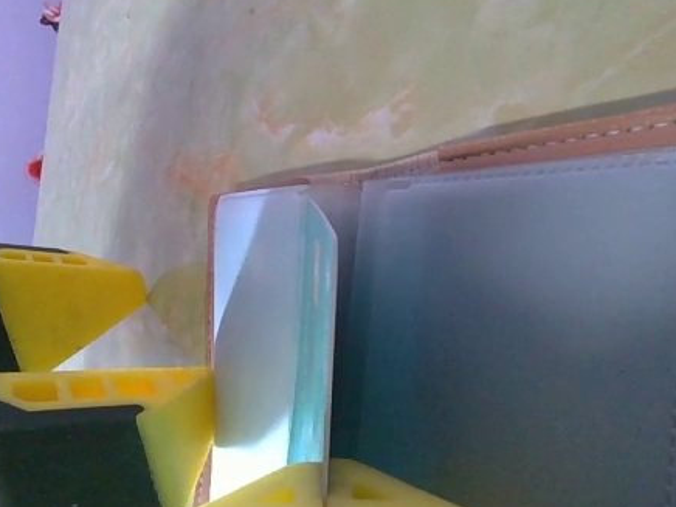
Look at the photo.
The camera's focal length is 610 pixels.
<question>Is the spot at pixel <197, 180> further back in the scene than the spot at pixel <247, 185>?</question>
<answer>Yes.</answer>
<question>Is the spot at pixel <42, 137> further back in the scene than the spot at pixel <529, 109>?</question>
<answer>Yes.</answer>
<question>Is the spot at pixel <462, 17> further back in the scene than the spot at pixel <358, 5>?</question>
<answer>No.</answer>
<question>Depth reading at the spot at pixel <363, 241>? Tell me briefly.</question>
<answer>Approximately 126 millimeters.</answer>
